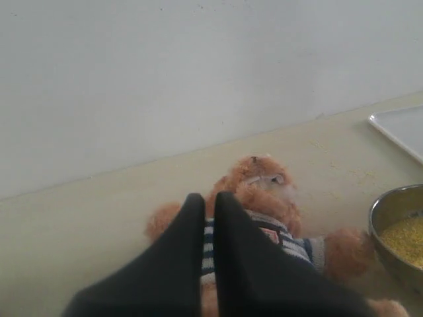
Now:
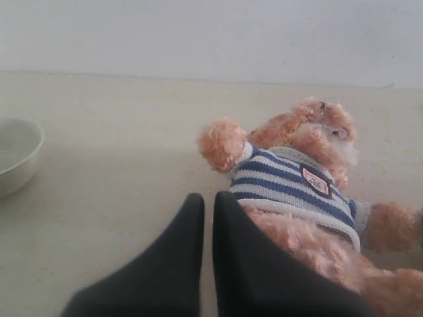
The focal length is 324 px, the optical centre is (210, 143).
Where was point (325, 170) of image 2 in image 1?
[273, 219]
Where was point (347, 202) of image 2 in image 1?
[301, 243]
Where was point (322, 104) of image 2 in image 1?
[254, 158]
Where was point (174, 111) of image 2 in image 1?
[132, 201]
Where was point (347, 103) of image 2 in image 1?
[288, 142]
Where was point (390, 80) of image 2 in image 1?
[318, 110]
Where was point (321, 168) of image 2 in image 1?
[268, 218]
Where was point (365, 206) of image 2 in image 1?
[319, 241]
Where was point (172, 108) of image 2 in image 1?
[130, 198]
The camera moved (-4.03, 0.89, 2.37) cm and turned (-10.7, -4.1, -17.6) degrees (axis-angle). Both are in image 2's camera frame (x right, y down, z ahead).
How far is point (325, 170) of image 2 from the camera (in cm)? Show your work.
Same point in image 1: (273, 219)
Lens distortion: small
With the camera's turn undone = (273, 219) rotated by (10.7, 4.1, 17.6) degrees = (278, 177)
Shift in x = 278 - 325 = -47 px
Pixels from centre = 278 - 210 = 68 px
Depth = (focal length × move right - pixels from centre × move ahead) / shift = (324 × (-4.03) - 68 × 2.37) / (-47) = (-1305.72 - 161.16) / (-47) = -1466.88 / (-47) = 31.2 cm
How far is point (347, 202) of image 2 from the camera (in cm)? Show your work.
Same point in image 1: (301, 243)
Lens distortion: small
With the camera's turn undone = (301, 243) rotated by (10.7, 4.1, 17.6) degrees = (297, 207)
Shift in x = 297 - 347 = -50 px
Pixels from centre = 297 - 210 = 87 px
Depth = (focal length × move right - pixels from centre × move ahead) / shift = (324 × (-4.03) - 87 × 2.37) / (-50) = (-1305.72 - 206.19) / (-50) = -1511.91 / (-50) = 30.2 cm
